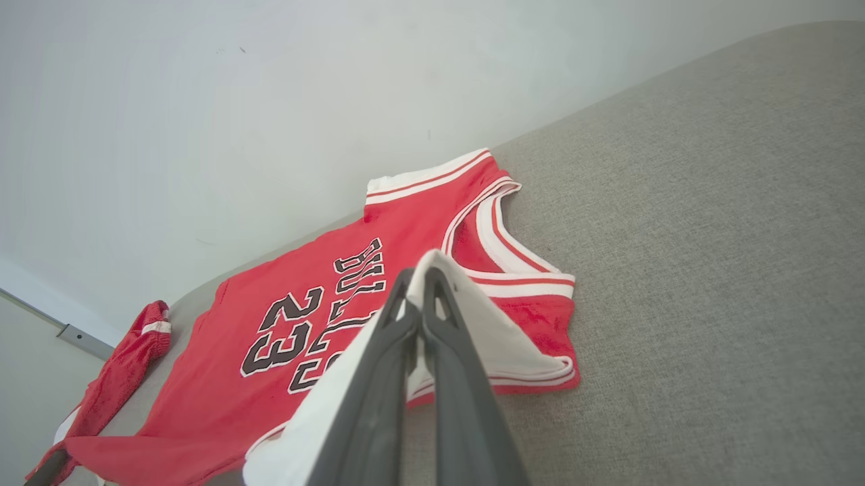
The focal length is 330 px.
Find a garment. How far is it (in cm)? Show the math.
Location: (145, 343)
Edge pixels: (88, 384), (120, 407)
Span in pixels = √((120 − 88)² + (407 − 384)²) = 39 px
Physical span ≈ 4.7 cm
Depth = focal length × physical span / span in pixels = 330 × 4.7 / 39 = 39.8 cm
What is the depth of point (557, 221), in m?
0.239
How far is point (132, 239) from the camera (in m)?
0.734
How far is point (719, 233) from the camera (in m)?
0.176
